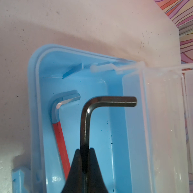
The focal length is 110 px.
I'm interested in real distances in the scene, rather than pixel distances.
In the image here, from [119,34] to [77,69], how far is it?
7.31 inches

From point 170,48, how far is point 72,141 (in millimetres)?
502

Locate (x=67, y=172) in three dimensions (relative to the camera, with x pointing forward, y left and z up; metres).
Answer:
(0.149, 0.042, -0.100)

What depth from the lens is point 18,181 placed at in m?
0.109

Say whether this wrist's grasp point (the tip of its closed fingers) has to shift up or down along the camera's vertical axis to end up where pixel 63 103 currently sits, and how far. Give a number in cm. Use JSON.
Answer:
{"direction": "up", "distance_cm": 3.9}

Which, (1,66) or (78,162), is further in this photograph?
(1,66)

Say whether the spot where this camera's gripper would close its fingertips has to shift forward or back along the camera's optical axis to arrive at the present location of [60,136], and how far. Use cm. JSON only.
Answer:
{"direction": "forward", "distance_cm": 5.0}

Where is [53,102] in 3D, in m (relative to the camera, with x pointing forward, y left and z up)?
(0.147, 0.062, -0.008)

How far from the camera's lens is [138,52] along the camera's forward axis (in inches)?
12.15

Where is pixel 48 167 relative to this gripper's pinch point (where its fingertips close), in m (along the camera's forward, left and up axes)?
(0.043, 0.050, -0.039)

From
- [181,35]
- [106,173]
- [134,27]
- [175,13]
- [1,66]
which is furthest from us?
[181,35]

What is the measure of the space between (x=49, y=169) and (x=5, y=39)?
165 mm

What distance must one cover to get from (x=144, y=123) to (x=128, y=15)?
0.938 ft

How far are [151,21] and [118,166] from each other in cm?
40.8

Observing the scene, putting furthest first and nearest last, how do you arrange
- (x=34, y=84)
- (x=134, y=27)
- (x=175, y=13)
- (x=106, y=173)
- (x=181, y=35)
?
(x=181, y=35)
(x=175, y=13)
(x=134, y=27)
(x=106, y=173)
(x=34, y=84)

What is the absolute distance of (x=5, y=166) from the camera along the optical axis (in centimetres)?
11.0

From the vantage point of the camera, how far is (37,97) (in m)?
0.075

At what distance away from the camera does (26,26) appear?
0.430 ft

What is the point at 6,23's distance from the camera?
0.383 feet

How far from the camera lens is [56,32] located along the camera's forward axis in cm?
15.8

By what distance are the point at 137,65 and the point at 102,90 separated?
9.6cm

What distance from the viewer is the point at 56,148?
146 mm

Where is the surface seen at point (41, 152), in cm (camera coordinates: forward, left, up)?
(7.4, 4.0, -3.8)

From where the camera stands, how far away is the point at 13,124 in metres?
0.117

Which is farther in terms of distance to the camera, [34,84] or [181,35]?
[181,35]

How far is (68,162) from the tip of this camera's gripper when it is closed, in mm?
73

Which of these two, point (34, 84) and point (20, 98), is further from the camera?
point (20, 98)
